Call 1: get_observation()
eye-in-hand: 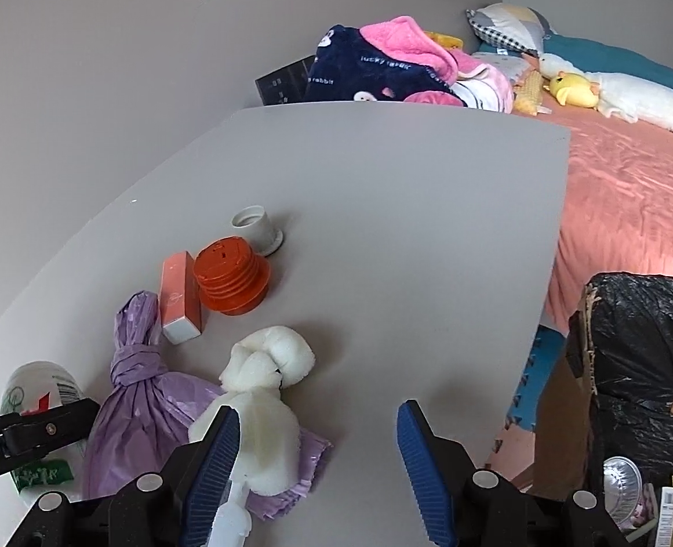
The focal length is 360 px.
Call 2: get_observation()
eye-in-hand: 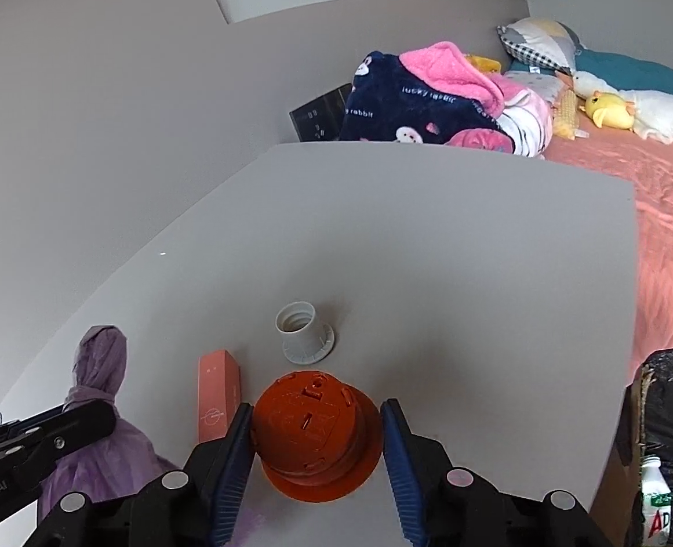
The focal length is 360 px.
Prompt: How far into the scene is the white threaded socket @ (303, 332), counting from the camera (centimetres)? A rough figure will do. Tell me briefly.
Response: 19cm.

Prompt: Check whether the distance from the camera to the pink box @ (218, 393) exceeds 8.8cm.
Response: Yes

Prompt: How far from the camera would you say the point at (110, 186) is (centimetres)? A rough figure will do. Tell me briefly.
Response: Roughly 37cm.

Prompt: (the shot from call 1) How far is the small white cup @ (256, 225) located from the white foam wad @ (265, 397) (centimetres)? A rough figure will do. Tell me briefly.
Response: approx 12cm

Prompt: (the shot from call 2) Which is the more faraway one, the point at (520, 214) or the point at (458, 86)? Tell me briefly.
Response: The point at (458, 86) is more distant.

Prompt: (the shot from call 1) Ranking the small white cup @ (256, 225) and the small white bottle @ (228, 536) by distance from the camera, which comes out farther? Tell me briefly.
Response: The small white cup is farther.

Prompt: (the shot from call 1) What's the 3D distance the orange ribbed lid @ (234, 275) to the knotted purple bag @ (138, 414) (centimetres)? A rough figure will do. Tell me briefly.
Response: About 9cm apart.

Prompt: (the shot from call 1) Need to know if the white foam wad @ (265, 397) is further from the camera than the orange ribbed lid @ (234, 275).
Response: No

